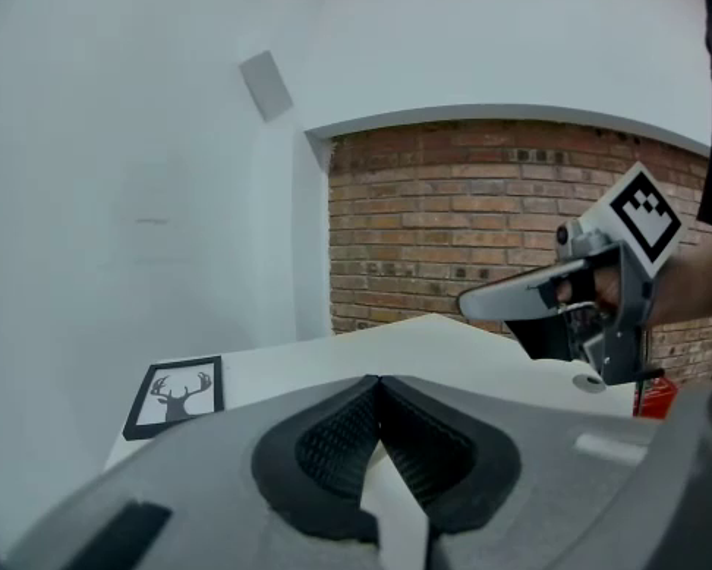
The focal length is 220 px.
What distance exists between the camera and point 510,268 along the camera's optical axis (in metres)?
0.623

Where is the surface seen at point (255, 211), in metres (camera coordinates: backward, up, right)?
(-0.718, 0.249, -0.352)

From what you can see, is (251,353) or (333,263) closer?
(251,353)

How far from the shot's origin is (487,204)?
2.040ft

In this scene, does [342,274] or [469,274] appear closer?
[469,274]

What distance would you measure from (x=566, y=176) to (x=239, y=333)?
1.207 meters

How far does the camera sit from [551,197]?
528mm

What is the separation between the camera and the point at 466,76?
0.442 m

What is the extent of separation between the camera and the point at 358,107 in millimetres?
590

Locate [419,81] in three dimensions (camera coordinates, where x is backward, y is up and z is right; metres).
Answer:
(-0.498, 0.620, 0.181)

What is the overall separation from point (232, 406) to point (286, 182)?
649 mm

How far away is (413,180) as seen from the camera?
70.6 centimetres

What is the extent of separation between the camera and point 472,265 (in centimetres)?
67.3

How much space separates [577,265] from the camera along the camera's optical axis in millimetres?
102

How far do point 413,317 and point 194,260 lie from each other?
2.355 ft

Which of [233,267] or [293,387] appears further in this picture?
[233,267]

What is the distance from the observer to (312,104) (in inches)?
25.32

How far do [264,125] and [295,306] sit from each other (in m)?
0.673

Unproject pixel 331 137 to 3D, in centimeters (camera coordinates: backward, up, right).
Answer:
(-79.3, 60.1, -11.0)

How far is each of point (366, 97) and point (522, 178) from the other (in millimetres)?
577

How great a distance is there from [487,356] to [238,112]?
1.009m
